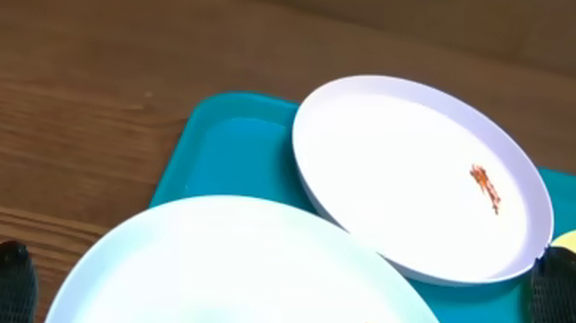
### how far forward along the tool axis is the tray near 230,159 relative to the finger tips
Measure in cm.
22.4 centimeters

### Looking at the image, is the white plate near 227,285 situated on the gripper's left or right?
left

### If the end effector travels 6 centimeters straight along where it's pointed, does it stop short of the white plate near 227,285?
yes

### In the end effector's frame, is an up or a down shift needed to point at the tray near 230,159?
down

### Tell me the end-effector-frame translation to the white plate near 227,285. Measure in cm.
2.9 centimeters to the left, 13.1 centimeters down, 11.8 centimeters forward

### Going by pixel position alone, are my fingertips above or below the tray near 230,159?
below

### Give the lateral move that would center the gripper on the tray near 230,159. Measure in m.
0.037 meters to the left

